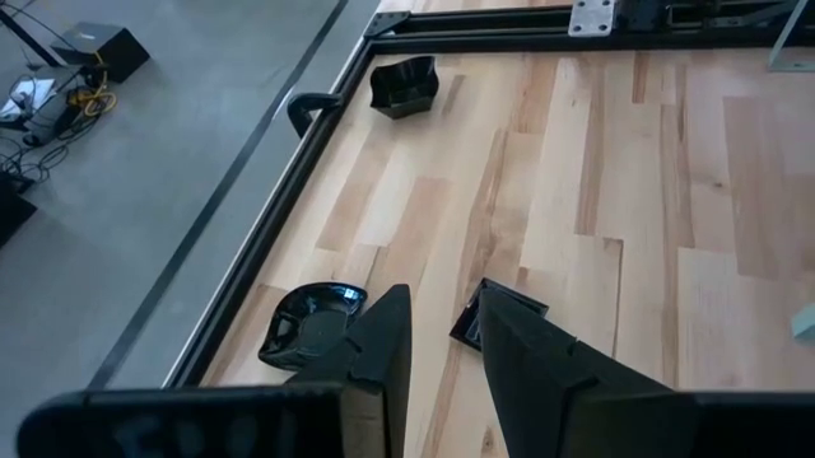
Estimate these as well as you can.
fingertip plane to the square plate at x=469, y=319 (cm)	21.5
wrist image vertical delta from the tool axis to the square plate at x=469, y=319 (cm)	down by 13.8
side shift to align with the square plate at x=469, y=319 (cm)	right by 4.0
